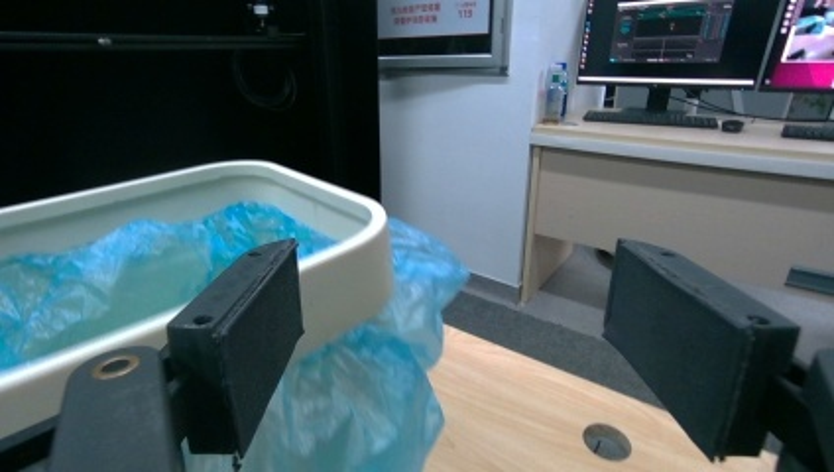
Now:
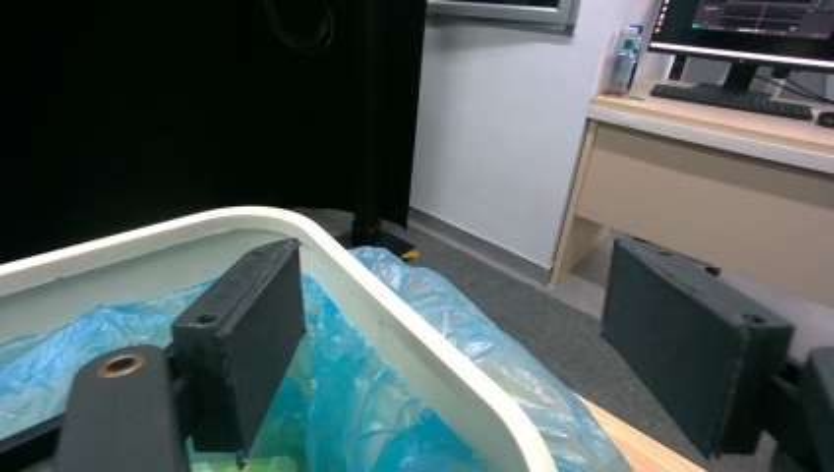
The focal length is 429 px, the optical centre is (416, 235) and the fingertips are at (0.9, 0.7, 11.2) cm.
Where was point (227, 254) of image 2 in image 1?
[218, 196]
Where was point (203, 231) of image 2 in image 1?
[199, 177]
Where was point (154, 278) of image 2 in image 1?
[170, 209]
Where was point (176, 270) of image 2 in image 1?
[185, 205]
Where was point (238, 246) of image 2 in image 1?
[230, 193]
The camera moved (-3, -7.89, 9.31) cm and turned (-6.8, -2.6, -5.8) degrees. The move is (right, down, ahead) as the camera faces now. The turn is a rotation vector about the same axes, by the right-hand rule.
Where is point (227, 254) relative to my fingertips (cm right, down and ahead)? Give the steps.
Match in image 1: (218, 196)
Lens distortion: small
With the camera's turn undone = (218, 196) rotated by (6.8, 2.6, 5.8) degrees = (245, 126)
Parallax in y = 126 − 254 = -128 px
Pixels from centre = 126 − 235 = -109 px
Depth = (focal length × move down − pixels from centre × move ahead) / parallax = (429 × (-7.89) − (-109) × 9.31) / (-128) = (-3384.81 − (-1014.79)) / (-128) = -2370.02 / (-128) = 18.5 cm
Right of the camera = (x − centre x) × depth / focal length = (227 − 416) × 18.5 / 429 = -8.2 cm
Down from the camera = (y − centre y) × depth / focal length = (254 − 235) × 18.5 / 429 = 0.8 cm
From the fingertips = (right, down, depth) − fingertips = (-8.2, 0.8, 18.5) − (0.9, 0.7, 11.2) = (-9.1, 0.1, 7.3) cm
Would closing now pinch that exact spot? no
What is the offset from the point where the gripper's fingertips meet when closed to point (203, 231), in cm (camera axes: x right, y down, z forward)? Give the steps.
Match in image 1: (199, 177)
Lens distortion: small
With the camera's turn undone = (199, 177) rotated by (6.8, 2.6, 5.8) degrees = (227, 105)
Parallax in y = 105 − 231 = -126 px
Pixels from centre = 105 − 235 = -130 px
Depth = (focal length × move down − pixels from centre × move ahead) / parallax = (429 × (-7.89) − (-130) × 9.31) / (-126) = (-3384.81 − (-1210.3)) / (-126) = -2174.51 / (-126) = 17.3 cm
Right of the camera = (x − centre x) × depth / focal length = (203 − 416) × 17.3 / 429 = -8.6 cm
Down from the camera = (y − centre y) × depth / focal length = (231 − 235) × 17.3 / 429 = -0.2 cm
From the fingertips = (right, down, depth) − fingertips = (-8.6, -0.2, 17.3) − (0.9, 0.7, 11.2) = (-9.5, -0.9, 6.1) cm
Would closing now pinch that exact spot? no
